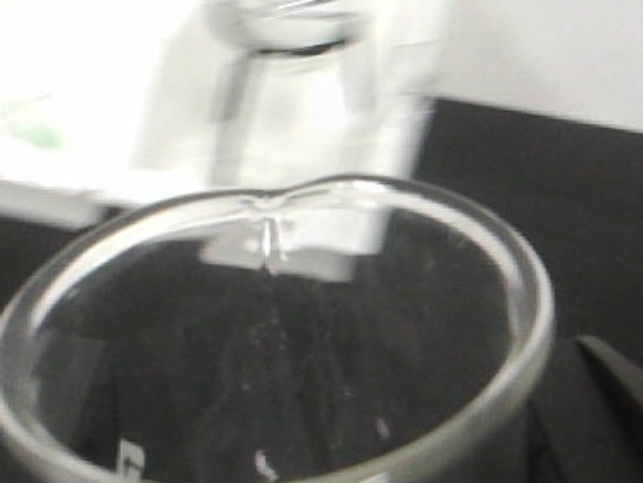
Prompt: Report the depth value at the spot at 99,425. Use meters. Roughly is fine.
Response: 0.10 m

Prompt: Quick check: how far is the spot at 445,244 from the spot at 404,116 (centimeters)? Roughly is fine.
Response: 35 cm

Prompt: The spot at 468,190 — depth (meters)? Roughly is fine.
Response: 0.58 m

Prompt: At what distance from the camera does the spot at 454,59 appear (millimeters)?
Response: 636 mm

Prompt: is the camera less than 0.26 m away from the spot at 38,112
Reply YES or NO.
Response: NO

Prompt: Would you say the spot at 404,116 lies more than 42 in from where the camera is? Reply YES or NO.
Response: NO

